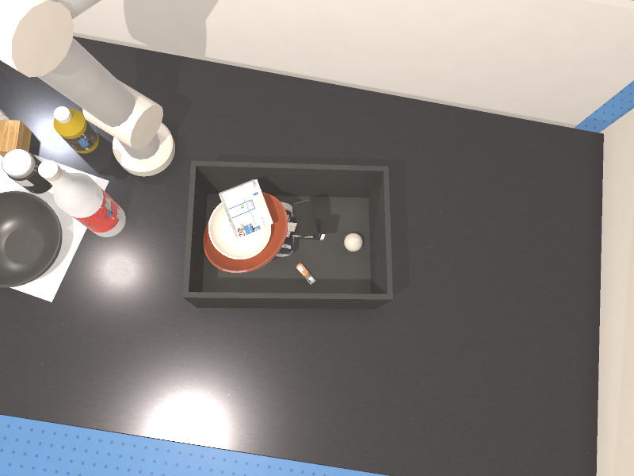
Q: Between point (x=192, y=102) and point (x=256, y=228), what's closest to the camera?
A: point (x=256, y=228)
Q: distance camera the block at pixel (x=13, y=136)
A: 1088 millimetres
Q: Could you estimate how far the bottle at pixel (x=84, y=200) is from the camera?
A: 916 millimetres
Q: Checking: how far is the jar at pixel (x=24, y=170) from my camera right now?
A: 1018 millimetres
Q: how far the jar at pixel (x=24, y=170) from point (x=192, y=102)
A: 382 millimetres
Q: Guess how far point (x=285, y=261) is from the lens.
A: 1120 millimetres
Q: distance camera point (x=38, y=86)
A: 1176 millimetres
